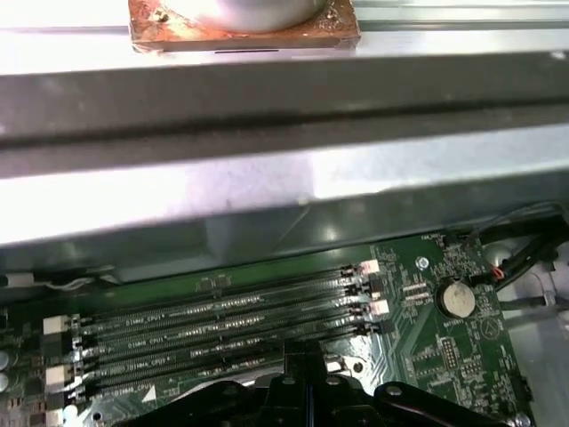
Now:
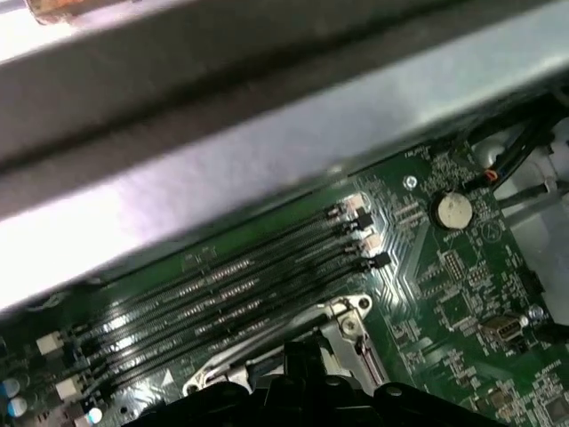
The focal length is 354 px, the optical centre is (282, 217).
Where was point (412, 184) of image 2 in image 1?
[423, 265]
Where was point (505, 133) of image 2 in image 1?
[513, 242]
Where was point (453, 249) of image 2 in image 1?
[452, 336]
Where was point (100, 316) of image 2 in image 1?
[106, 313]
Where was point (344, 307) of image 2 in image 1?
[338, 366]
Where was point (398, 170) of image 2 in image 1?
[413, 249]
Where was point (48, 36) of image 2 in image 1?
[138, 61]
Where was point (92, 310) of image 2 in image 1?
[99, 306]
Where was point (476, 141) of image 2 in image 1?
[486, 242]
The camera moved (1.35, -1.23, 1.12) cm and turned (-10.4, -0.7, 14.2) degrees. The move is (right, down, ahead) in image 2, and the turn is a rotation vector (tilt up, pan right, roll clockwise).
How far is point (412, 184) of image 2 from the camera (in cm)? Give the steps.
In image 1: (423, 265)
Lens distortion: small
With the camera's turn undone = (423, 265) rotated by (10.4, 0.7, -14.2) degrees = (428, 164)
Disparity in y = 164 - 184 = -20 px
Pixels from centre = 164 - 217 = -53 px
Depth = (focal length * move down - pixels from centre * move ahead) / disparity = (354 * (-1.23) - (-53) * 1.12) / (-20) = (-435.42 - (-59.36)) / (-20) = -376.06 / (-20) = 18.8 cm
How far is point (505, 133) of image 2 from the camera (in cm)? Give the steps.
In image 1: (513, 242)
Lens distortion: small
With the camera's turn undone = (513, 242) rotated by (10.4, 0.7, -14.2) degrees = (515, 118)
Disparity in y = 118 - 133 = -15 px
Pixels from centre = 118 - 217 = -99 px
Depth = (focal length * move down - pixels from centre * move ahead) / disparity = (354 * (-1.23) - (-99) * 1.12) / (-15) = (-435.42 - (-110.88)) / (-15) = -324.54 / (-15) = 21.6 cm
